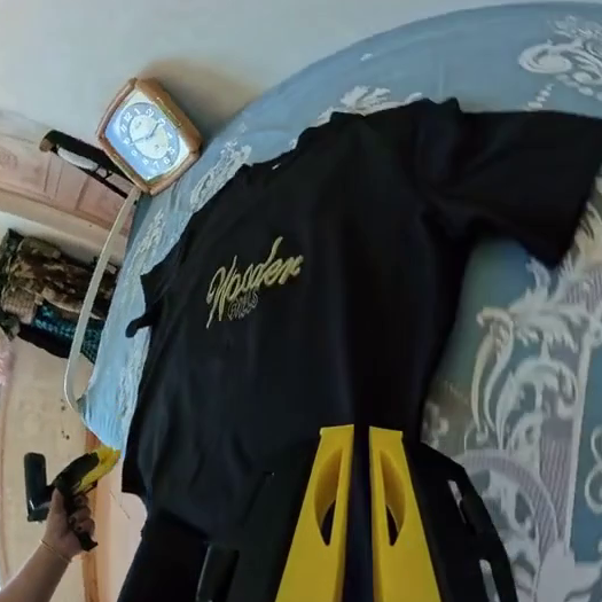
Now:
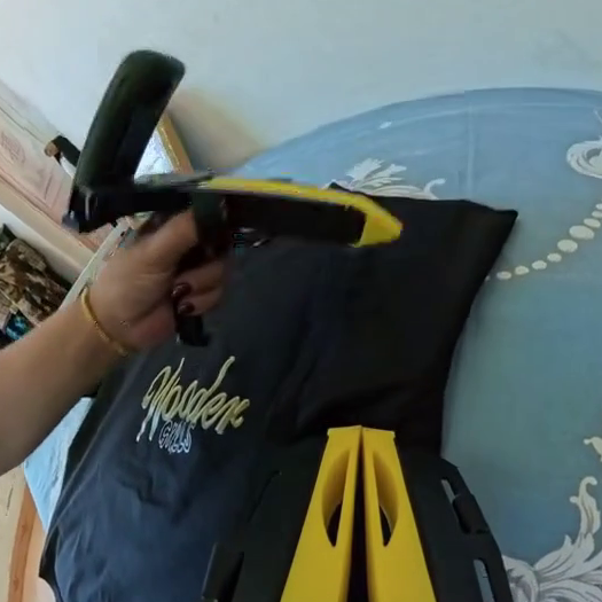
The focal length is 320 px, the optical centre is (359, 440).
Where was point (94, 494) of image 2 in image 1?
[169, 393]
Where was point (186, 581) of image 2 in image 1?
[263, 408]
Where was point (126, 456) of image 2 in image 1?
[196, 350]
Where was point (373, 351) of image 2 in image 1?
[383, 213]
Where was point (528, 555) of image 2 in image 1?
[504, 307]
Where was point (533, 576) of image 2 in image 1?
[510, 318]
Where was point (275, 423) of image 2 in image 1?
[320, 276]
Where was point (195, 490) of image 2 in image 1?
[263, 342]
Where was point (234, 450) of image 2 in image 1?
[291, 304]
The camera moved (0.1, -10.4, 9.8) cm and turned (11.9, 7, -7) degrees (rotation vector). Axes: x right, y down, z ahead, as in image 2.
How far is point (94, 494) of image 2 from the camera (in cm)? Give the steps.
In image 1: (169, 393)
Lens distortion: too large to triangulate
Estimated depth ≈ 37.0 cm
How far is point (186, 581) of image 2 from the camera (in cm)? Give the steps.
In image 1: (263, 408)
Lens distortion: too large to triangulate
Estimated depth ≈ 24.3 cm
